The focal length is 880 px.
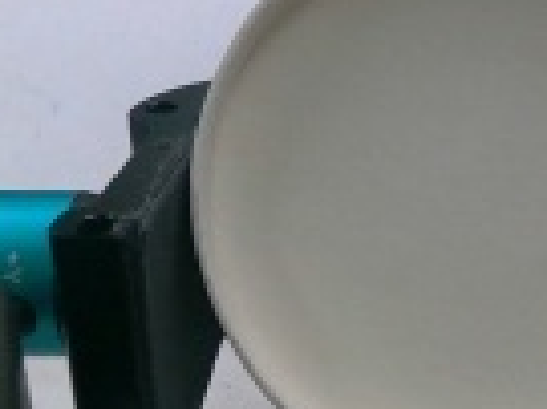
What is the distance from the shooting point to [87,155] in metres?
0.40

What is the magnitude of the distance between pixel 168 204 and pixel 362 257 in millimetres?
19

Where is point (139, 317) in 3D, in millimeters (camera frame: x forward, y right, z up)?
(78, -11, -9)

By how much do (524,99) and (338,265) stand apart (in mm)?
25

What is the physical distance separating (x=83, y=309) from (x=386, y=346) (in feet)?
0.09

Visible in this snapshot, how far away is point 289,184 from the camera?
0.09m

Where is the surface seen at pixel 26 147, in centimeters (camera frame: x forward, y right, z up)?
(40.9, -10.8, 2.6)

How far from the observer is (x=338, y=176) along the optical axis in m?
0.09

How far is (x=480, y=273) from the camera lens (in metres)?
0.09

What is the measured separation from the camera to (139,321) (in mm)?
78

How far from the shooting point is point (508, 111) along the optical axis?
87mm

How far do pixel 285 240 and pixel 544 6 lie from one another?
0.116ft

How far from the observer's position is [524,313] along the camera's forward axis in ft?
0.27

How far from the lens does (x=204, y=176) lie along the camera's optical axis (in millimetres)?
88

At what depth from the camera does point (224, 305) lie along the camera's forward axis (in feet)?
0.28

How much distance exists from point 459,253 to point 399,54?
0.069 feet

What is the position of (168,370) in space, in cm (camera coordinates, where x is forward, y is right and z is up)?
(8.4, -0.9, -1.5)
